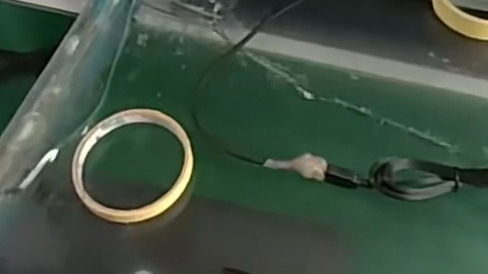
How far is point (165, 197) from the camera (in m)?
0.45
